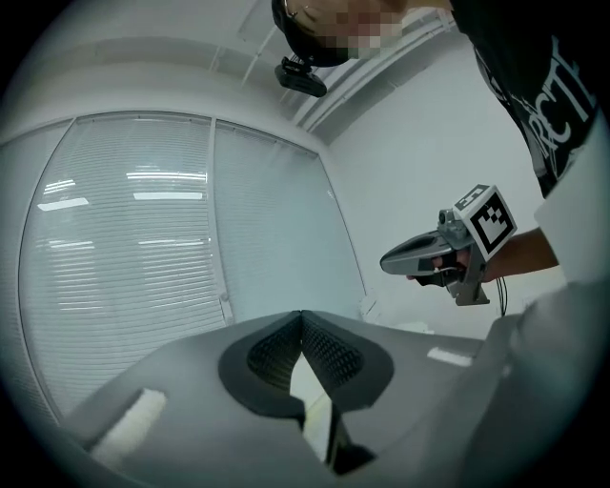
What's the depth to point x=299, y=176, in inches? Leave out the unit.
45.2
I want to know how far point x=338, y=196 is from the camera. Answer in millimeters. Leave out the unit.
1378
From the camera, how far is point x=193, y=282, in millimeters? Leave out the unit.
492
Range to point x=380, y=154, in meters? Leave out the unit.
1.166
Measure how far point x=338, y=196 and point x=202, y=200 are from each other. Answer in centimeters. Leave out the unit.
117.0
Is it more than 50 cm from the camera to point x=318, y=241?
yes
